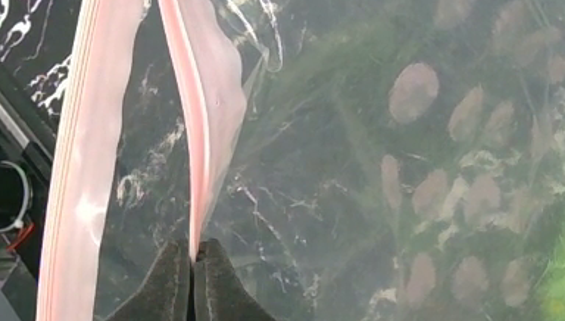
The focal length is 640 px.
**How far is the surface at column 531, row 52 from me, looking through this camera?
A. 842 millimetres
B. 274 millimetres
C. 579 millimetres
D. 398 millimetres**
D.

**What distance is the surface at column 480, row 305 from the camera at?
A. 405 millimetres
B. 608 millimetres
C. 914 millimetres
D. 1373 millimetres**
A.

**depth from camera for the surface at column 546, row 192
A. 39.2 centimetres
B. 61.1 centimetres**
A.

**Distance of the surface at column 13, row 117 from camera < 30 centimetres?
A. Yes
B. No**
B.

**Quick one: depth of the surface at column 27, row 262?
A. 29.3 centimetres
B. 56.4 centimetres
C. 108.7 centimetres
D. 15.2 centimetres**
B.

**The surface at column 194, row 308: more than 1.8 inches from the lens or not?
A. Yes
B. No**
A.

